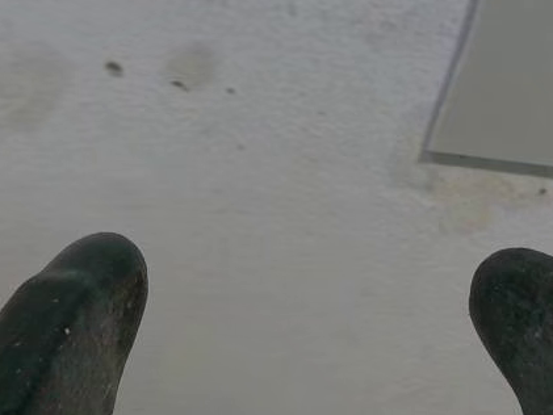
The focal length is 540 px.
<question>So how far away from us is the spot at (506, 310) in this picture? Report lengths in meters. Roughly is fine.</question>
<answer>Maybe 0.09 m.</answer>
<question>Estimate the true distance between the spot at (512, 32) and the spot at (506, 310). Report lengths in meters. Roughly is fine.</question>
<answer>Around 0.27 m, point to point.</answer>
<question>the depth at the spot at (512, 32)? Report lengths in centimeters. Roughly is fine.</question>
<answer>About 31 cm.</answer>
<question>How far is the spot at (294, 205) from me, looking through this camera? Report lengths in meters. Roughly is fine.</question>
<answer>Maybe 0.34 m.</answer>
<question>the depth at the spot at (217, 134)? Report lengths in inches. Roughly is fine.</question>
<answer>About 12 in from the camera.</answer>
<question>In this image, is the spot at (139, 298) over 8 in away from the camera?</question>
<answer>Nope</answer>
